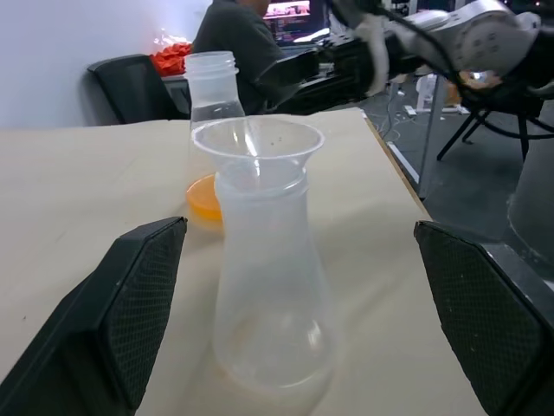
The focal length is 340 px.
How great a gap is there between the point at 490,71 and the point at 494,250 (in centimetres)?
32.2

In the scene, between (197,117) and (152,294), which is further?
(197,117)

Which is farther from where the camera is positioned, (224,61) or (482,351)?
(224,61)

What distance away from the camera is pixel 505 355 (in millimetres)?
63

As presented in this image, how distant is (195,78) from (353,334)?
23.6 centimetres

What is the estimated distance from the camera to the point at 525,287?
0.205 ft

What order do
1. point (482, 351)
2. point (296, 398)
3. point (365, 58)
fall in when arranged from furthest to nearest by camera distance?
point (365, 58)
point (296, 398)
point (482, 351)

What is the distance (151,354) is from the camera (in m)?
0.074

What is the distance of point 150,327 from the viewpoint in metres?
0.073

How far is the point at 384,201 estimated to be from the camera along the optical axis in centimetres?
37.0

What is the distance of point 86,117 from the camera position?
0.891 m

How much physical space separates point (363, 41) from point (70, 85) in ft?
2.755

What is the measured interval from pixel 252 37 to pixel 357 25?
0.724m

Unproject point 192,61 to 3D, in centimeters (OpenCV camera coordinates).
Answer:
(-7.0, -12.5, 28.4)

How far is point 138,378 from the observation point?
68mm

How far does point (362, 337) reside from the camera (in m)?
0.223

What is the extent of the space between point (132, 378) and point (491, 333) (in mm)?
71

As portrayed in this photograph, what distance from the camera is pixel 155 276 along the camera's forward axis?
76 millimetres

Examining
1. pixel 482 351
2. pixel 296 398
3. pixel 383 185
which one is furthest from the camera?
pixel 383 185

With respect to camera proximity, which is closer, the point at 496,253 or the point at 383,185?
the point at 496,253

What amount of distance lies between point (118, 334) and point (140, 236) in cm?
2.4

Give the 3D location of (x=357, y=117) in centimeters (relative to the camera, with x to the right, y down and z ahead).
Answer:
(14.6, -16.7, 61.4)

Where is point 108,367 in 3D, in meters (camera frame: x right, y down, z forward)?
(-0.029, 0.027, 0.059)
